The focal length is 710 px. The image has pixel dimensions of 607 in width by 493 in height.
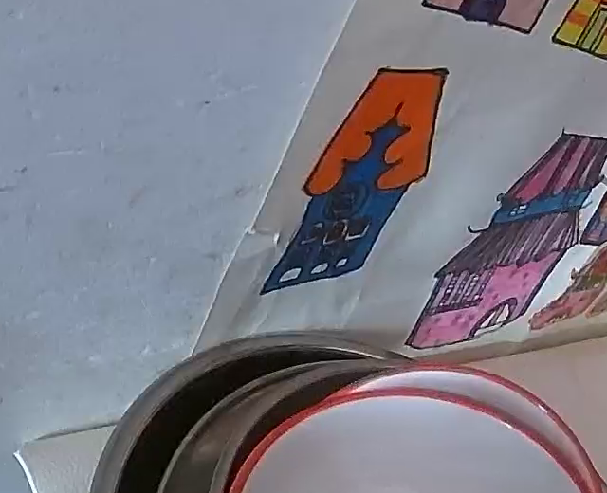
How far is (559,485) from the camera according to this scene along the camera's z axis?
0.526 feet

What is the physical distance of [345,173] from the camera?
198 millimetres

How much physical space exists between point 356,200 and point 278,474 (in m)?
0.09

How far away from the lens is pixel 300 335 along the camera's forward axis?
233 millimetres

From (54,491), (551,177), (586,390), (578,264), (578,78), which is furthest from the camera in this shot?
(586,390)

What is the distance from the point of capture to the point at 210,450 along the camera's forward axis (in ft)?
0.57

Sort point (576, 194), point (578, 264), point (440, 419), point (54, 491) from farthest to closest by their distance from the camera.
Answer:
point (578, 264), point (576, 194), point (54, 491), point (440, 419)

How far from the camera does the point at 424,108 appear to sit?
0.20 meters

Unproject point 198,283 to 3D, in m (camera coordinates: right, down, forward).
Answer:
(-0.030, 0.010, 0.199)

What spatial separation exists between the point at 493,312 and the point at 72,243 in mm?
200

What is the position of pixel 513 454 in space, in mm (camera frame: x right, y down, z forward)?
(52, 49, 163)

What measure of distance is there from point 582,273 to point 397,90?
179mm

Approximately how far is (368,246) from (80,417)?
0.352ft

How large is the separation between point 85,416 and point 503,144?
161 millimetres

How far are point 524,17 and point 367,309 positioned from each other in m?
0.12

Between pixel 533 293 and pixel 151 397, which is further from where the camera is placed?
pixel 533 293

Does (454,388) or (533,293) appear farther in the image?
(533,293)

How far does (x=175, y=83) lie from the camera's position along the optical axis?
0.15 m

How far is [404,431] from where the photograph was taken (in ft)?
0.53

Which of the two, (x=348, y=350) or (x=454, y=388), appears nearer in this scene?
(x=454, y=388)

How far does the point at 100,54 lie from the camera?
0.14 meters

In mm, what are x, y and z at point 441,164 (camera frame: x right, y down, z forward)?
(43, -26, 217)

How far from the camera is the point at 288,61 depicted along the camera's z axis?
0.535 feet
